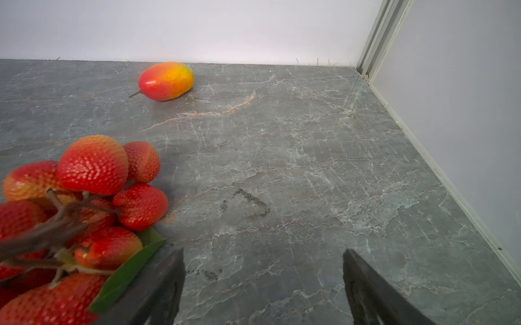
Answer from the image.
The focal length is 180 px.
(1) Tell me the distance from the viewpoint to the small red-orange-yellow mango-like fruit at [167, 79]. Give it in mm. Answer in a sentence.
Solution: In camera coordinates, the small red-orange-yellow mango-like fruit at [167, 79] has a depth of 258 mm.
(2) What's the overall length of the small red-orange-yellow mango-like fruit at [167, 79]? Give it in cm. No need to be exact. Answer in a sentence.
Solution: The longest measurement of the small red-orange-yellow mango-like fruit at [167, 79] is around 8 cm.
